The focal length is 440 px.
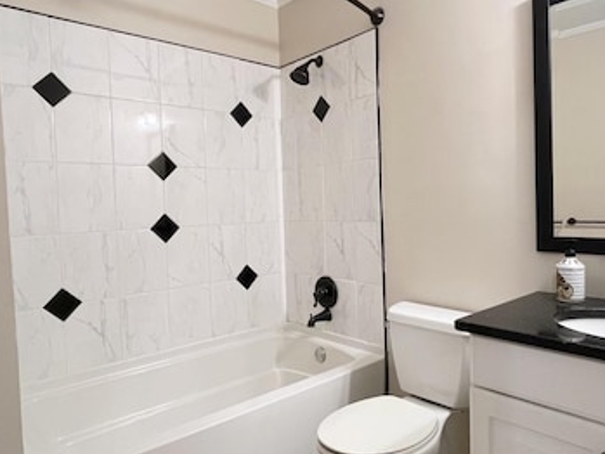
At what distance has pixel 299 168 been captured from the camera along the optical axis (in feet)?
8.06

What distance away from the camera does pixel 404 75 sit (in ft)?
6.13

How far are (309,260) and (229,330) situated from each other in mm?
562

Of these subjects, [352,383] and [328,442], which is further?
[352,383]

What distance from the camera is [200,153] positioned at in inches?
90.3

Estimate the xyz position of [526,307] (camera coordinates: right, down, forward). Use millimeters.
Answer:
(692, 247, 1308)

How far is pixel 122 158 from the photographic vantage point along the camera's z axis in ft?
6.81

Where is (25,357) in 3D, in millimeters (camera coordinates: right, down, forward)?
(-1100, 523, 1874)

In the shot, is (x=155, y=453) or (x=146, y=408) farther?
(x=146, y=408)

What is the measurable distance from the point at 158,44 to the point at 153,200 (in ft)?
2.44

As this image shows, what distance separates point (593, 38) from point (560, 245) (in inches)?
26.1

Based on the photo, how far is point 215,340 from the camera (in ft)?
7.71

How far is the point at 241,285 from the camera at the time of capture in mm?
2446

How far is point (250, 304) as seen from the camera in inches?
97.8

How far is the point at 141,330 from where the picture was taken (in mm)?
2134

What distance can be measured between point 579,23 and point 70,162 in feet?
6.57

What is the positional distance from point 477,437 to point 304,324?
1.39 metres

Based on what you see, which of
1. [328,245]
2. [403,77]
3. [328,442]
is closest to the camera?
[328,442]

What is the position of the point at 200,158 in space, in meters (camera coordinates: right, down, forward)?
(-0.51, -0.35, 2.29)

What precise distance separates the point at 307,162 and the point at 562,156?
1306mm

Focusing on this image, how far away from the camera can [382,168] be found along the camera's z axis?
200 centimetres

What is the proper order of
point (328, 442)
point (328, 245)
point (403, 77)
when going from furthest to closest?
point (328, 245), point (403, 77), point (328, 442)

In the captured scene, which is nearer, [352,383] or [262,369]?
[352,383]
